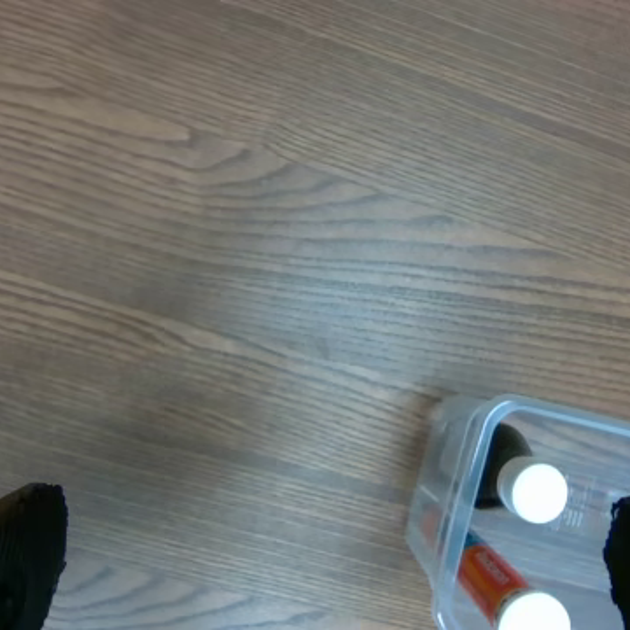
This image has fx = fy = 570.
Input: What gripper opening do I need for the white cap seen at (532, 487), in mm? Leave out the unit.
Output: 35
Input: Quick one: depth of the container, in mm? Leave out the unit.
Output: 417
Input: Kindly provide the distance between the white cap seen at (532, 487) and the container seen at (618, 457). In mm, please. Leave out the unit.
Output: 177
